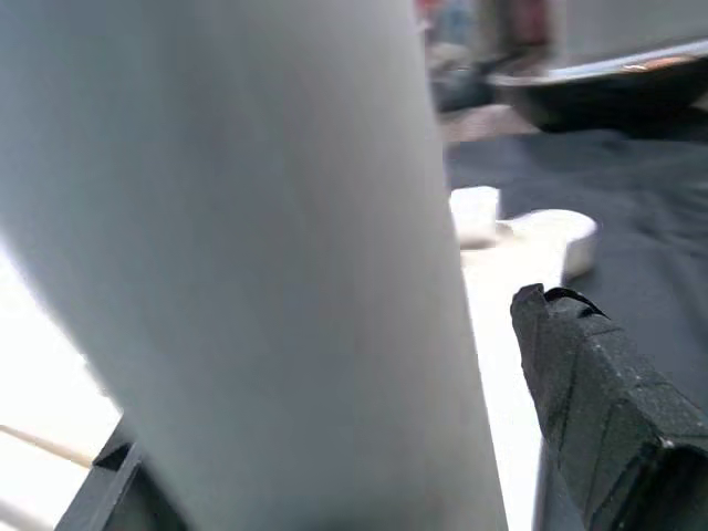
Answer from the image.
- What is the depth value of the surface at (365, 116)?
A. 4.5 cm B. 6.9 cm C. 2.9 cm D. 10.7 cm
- A.
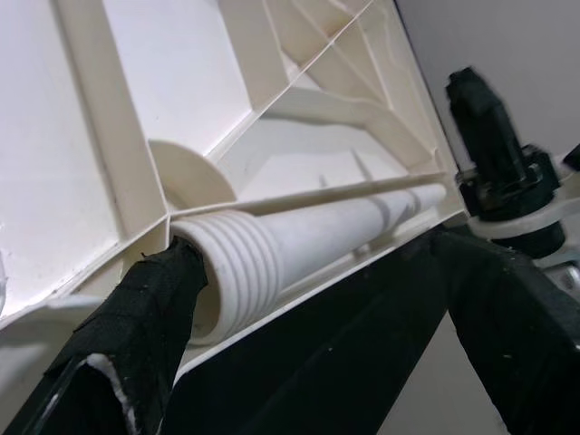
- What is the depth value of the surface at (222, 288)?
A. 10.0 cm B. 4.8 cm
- A.
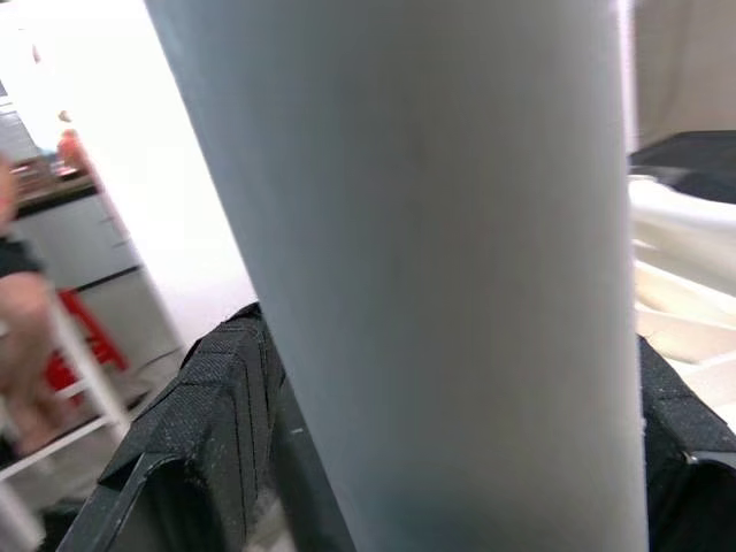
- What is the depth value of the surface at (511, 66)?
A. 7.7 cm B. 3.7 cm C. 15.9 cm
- B.
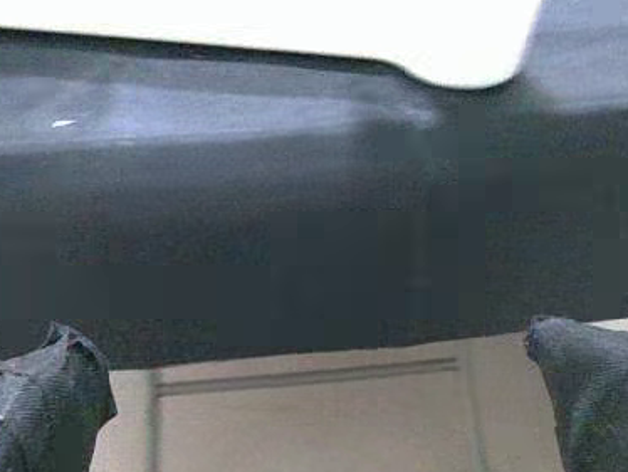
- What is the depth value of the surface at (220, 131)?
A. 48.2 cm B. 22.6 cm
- B.
